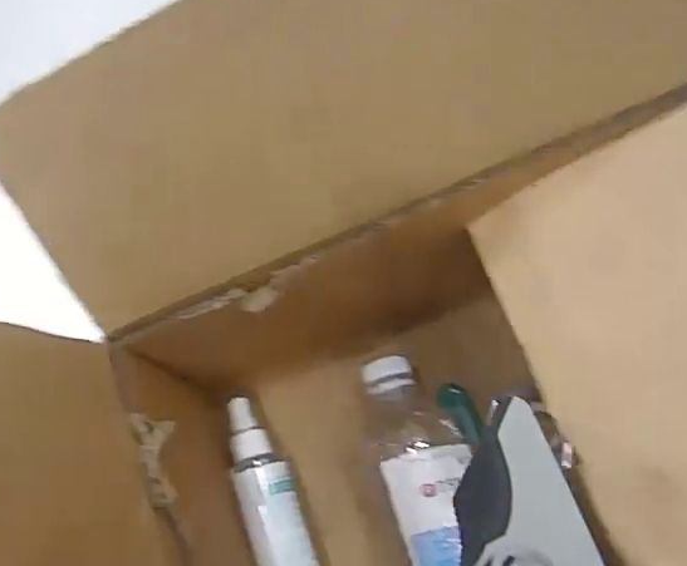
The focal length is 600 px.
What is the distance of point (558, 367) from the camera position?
0.30m

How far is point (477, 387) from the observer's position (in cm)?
42.4

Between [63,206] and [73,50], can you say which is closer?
[63,206]

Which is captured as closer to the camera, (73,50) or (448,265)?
(448,265)

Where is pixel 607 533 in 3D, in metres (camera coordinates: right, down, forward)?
(0.117, 0.112, 0.285)

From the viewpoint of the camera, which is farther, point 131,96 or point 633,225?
point 633,225

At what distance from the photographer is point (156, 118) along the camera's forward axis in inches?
10.30

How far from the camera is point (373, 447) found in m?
0.42

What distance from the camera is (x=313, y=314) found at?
1.201 feet

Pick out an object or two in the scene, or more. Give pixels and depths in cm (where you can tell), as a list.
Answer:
- small white spray bottle (271, 507): 38.6 cm
- clear water bottle (420, 492)

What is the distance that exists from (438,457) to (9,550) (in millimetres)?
240

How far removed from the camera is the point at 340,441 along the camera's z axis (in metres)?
0.42

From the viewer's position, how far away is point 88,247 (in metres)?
0.28

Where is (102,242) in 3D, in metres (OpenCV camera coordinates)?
(-0.115, -0.021, 0.281)

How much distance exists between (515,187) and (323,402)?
7.62 inches

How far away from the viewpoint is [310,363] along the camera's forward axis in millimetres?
436

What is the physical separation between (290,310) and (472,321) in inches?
5.74

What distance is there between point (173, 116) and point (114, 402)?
14.2 centimetres
